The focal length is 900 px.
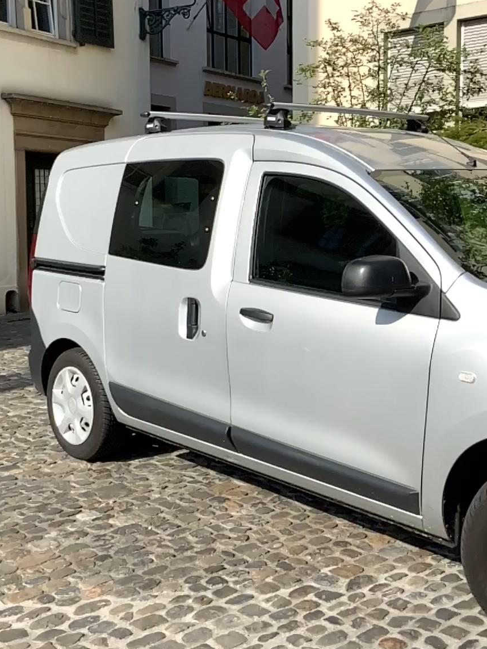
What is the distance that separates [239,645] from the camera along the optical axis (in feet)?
9.56

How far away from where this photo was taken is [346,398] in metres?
3.36

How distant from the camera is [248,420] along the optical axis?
3798 millimetres

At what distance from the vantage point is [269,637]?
9.71 feet

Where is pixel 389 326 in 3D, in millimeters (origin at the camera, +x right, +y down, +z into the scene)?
(515, 7, 3193)

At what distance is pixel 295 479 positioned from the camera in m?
4.09

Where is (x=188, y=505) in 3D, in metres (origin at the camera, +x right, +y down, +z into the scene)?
(-0.25, 0.82, 4.16)

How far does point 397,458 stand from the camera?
3.21 m

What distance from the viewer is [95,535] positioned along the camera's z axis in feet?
12.6

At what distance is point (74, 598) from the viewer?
10.7 feet

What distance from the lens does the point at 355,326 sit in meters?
3.31
